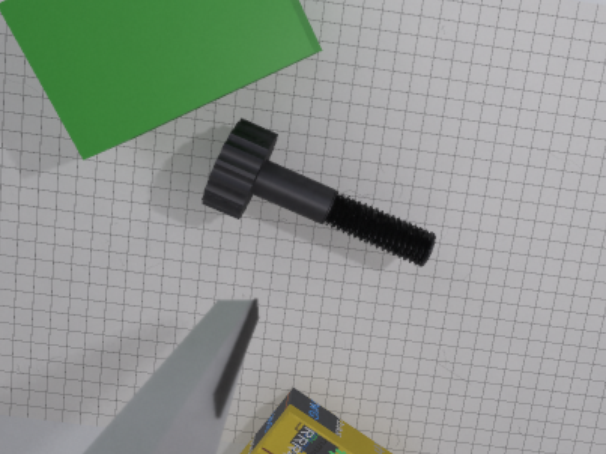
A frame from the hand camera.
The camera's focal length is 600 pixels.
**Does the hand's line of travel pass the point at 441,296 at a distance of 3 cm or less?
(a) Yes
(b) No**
b

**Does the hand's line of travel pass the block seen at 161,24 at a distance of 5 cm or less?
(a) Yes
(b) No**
b

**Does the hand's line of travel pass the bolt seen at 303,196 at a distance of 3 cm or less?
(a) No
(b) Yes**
a

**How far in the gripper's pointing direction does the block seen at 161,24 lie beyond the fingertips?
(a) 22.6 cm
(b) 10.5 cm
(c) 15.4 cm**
b

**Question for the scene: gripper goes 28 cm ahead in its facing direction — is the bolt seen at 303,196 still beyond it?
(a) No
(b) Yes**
a

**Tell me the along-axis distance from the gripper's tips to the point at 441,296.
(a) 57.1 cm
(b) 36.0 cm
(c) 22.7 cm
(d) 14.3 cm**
d

